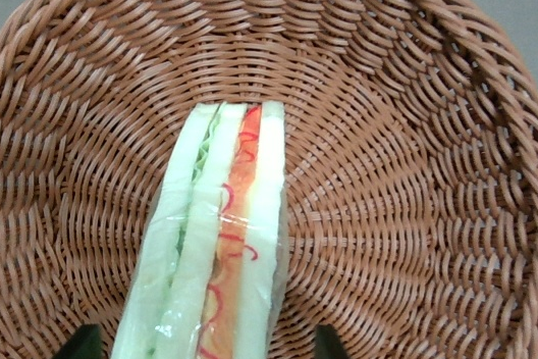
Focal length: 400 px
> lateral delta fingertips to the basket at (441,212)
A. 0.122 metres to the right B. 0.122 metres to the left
A
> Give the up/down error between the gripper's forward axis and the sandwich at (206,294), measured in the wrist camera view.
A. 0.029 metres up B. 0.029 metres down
A
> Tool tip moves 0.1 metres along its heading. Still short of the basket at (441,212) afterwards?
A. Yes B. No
B
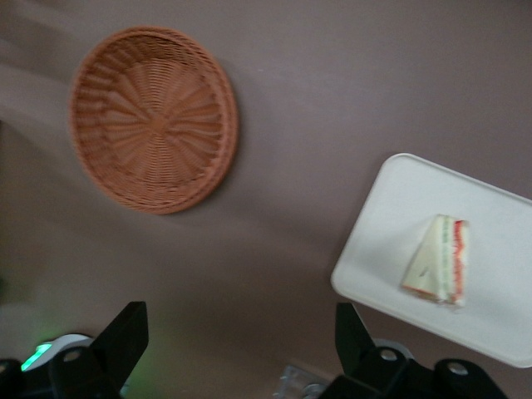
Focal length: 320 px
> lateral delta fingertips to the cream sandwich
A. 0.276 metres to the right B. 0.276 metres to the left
A
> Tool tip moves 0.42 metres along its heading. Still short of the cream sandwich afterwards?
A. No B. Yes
A
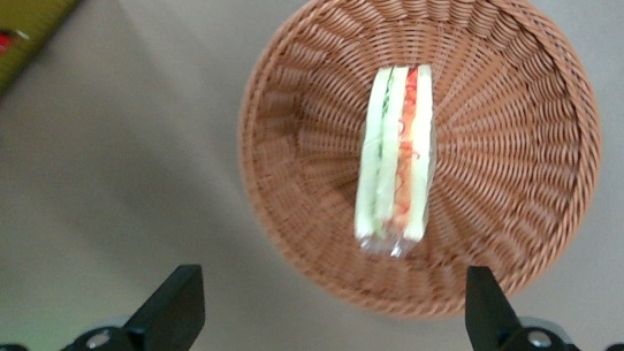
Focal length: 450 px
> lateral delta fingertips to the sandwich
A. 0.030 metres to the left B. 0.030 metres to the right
B
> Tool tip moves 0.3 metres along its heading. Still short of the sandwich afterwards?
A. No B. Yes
A
